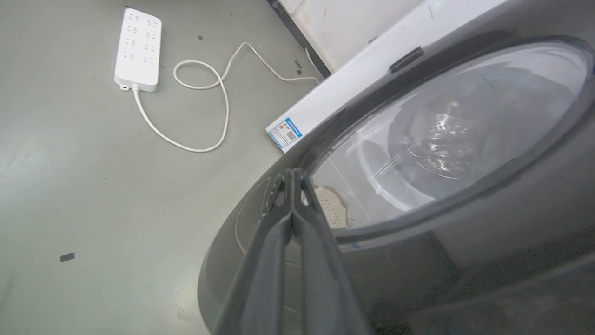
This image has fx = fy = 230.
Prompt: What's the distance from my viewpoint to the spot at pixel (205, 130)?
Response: Approximately 652 mm.

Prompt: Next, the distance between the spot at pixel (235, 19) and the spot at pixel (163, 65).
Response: Approximately 402 mm.

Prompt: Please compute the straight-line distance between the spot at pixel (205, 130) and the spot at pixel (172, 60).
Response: Approximately 238 mm.

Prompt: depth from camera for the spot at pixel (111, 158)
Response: Approximately 497 mm.

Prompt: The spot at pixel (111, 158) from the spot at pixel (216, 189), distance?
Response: Approximately 245 mm.

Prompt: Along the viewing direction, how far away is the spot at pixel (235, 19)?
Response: Approximately 887 mm.

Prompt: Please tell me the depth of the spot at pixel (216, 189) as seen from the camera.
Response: Approximately 617 mm.

